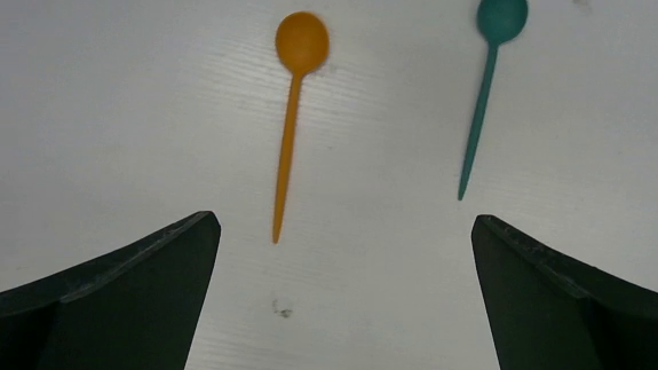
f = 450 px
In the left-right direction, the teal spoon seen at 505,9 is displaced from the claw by 4.7 inches to the right.
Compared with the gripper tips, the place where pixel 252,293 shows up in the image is lower.
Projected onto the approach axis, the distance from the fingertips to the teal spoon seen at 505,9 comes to 9.7 inches.
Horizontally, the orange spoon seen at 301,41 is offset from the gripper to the left.
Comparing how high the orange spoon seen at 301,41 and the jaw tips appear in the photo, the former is higher.
